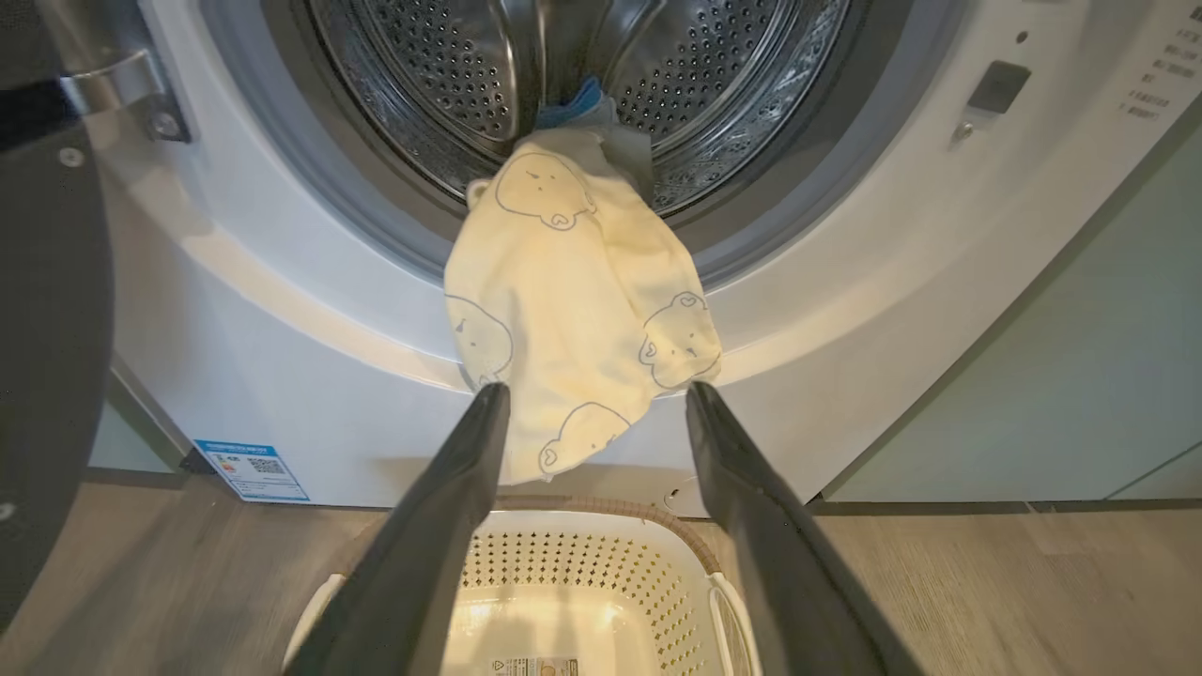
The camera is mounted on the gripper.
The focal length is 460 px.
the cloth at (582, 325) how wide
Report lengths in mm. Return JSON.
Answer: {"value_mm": 158}
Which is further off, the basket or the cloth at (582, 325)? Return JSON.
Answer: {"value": "basket"}
